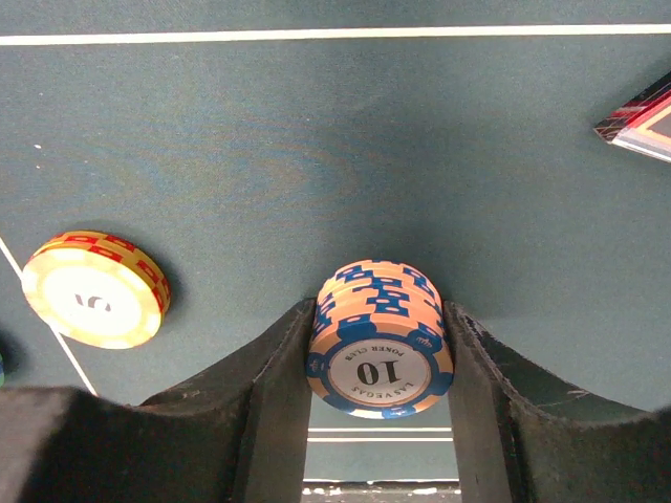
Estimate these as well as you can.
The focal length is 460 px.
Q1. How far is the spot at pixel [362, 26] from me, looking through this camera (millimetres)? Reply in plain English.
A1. Estimated at 102 millimetres.

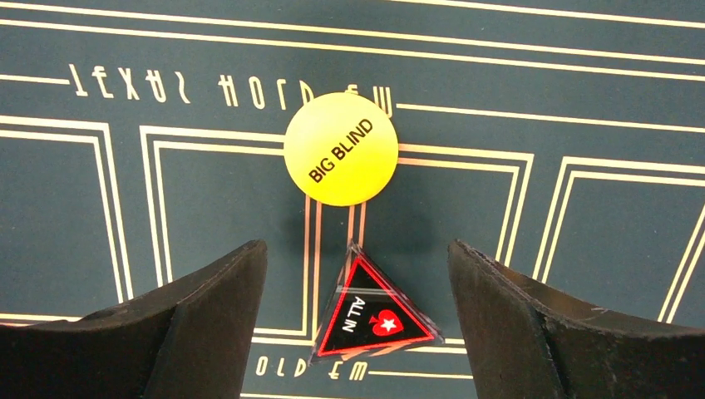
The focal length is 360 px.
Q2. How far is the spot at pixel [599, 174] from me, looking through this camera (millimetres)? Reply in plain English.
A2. Estimated at 159 millimetres.

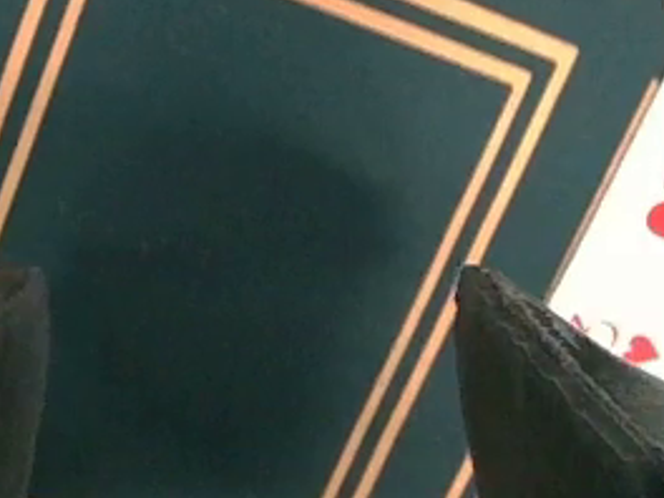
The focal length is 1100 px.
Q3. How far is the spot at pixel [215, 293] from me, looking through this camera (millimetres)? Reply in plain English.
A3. Estimated at 169 millimetres.

